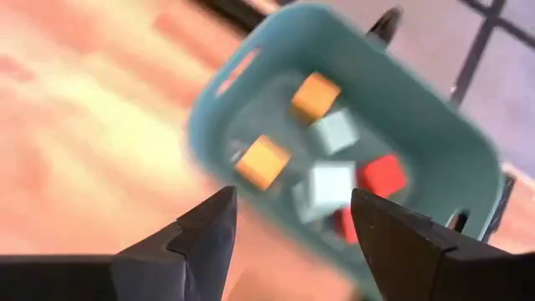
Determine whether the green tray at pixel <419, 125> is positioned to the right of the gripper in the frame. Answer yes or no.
yes
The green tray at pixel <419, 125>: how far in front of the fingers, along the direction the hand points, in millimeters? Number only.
117
